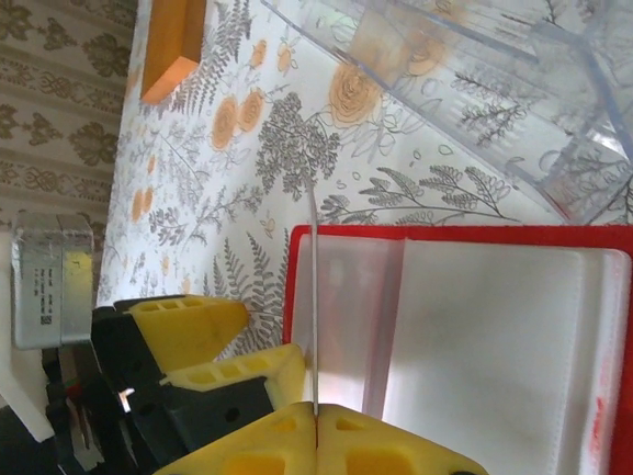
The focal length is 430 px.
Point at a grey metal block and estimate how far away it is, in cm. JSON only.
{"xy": [49, 274], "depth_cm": 13.9}
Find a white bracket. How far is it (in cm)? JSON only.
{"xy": [3, 362], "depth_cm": 14.0}
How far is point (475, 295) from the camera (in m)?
0.14
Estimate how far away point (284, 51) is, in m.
0.26
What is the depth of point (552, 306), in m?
0.12
